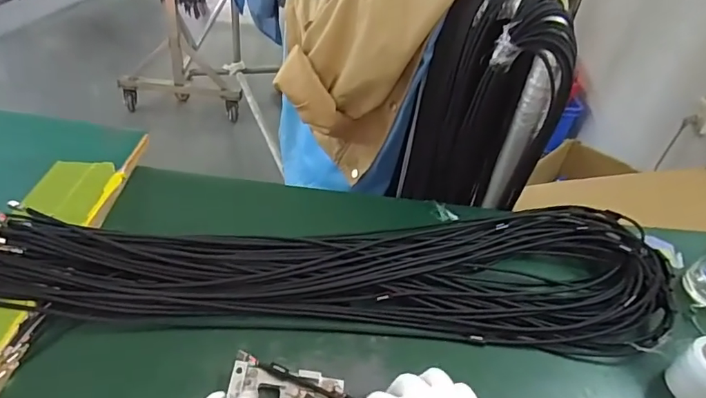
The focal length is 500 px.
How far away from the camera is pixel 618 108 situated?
200.0cm

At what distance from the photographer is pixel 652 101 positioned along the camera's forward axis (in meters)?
1.831

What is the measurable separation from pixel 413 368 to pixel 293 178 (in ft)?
1.848

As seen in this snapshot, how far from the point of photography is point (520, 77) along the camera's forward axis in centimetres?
58.5

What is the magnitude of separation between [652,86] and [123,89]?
1.959m

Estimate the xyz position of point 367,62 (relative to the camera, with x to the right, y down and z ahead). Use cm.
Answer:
(1.9, -18.5, 68.2)

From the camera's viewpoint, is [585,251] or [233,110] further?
[233,110]

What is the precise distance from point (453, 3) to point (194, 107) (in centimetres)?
169.8

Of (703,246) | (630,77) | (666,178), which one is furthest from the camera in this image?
(630,77)

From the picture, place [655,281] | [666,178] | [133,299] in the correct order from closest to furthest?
[133,299], [655,281], [666,178]

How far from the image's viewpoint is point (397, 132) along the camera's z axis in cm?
76.2

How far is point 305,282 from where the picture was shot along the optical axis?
20.23 inches

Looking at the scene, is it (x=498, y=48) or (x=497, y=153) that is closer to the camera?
(x=498, y=48)

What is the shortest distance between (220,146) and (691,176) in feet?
5.070

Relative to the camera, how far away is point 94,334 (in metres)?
0.451

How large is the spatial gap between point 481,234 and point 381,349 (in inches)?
7.89

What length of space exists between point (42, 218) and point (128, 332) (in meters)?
0.155

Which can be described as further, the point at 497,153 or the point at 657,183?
the point at 657,183

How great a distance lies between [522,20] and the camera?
554mm

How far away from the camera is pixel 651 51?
5.999ft

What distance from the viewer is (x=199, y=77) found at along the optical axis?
2023mm

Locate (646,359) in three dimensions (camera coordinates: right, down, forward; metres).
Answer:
(0.285, 0.157, 0.503)

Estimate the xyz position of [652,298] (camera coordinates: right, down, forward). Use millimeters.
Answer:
(312, 104, 540)
